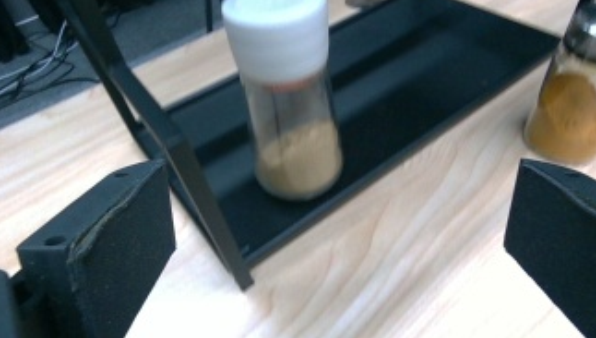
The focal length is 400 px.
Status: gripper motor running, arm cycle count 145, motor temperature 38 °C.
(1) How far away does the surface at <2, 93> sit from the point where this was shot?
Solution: 80.0 in
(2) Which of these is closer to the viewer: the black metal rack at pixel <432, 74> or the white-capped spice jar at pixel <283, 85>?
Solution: the white-capped spice jar
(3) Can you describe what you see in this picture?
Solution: Between my two black gripper fingers, I see a clear jar of tan powder with a white cap on a black rack, and another jar holding orange-brown contents to the right.
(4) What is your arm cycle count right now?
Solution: My arm cycle count is 145.
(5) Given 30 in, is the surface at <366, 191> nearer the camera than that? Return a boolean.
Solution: true
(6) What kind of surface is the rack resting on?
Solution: It's resting on a light surface with a wood-grain pattern.
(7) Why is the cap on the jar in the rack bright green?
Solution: The cap on that jar is actually white, not green.
